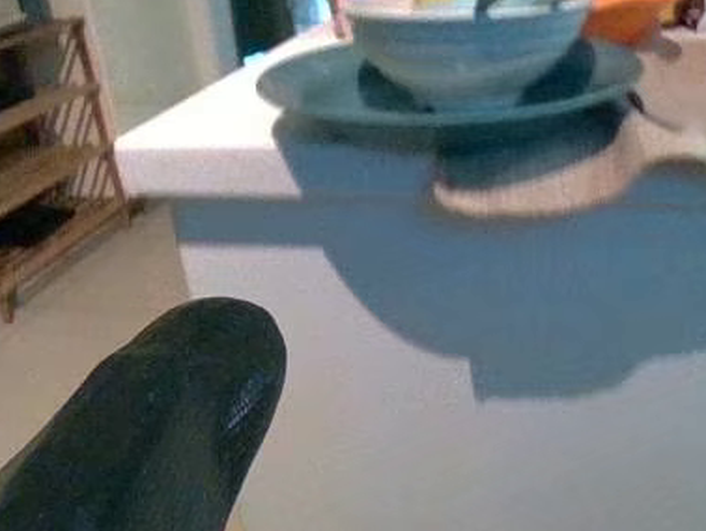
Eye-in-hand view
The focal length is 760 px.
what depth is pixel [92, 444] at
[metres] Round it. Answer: 0.07 m.
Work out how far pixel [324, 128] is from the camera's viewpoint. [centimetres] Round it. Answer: 46 cm.
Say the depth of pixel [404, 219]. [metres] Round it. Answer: 0.47 m.
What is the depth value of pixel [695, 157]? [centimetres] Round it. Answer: 35 cm.
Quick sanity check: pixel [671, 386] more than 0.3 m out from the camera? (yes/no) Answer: Yes.
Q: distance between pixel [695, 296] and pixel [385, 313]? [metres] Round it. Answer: 0.20 m.
